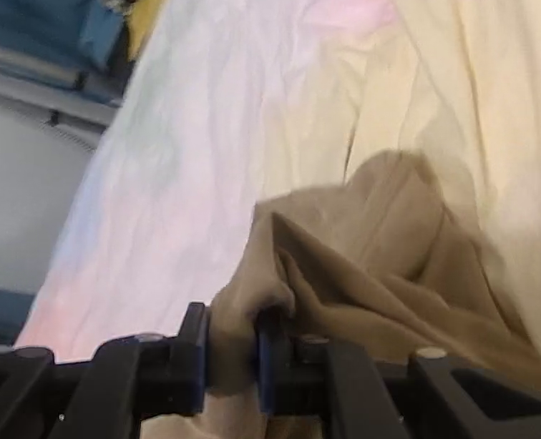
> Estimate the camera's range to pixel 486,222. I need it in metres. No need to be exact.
0.24 m
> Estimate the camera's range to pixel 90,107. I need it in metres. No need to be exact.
1.39 m
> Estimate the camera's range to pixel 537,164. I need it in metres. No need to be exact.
0.22 m
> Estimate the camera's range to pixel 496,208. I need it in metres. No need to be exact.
0.24 m
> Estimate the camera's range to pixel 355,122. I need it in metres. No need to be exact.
0.32 m
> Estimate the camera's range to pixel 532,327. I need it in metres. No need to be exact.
0.21 m
